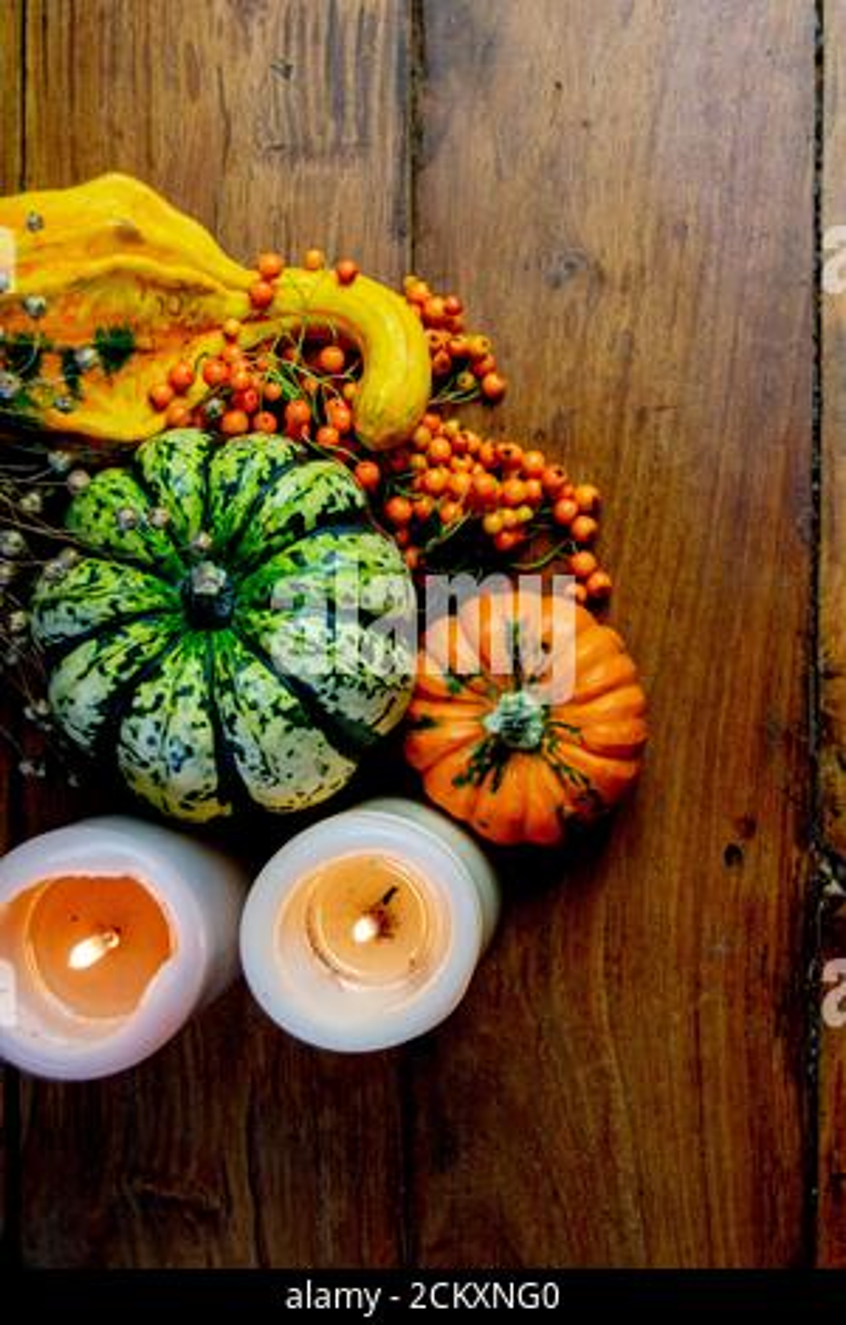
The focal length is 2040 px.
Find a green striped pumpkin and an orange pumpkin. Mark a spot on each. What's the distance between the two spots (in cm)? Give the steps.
Green striped pumpkin: at (227, 624), depth ≈ 58.2 cm
Orange pumpkin: at (525, 717), depth ≈ 59.0 cm
Offset across the image ≈ 9.0 cm
Depth offset = 59.0 - 58.2 = 0.8 cm
Distance = √(offset across the image² + depth offset²) = √(9.0² + 0.8²) = 9.0 cm
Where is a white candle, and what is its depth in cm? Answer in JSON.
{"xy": [368, 926], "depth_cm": 60.7}
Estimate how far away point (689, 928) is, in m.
0.664
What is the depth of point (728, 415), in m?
0.665
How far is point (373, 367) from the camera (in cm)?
63.1
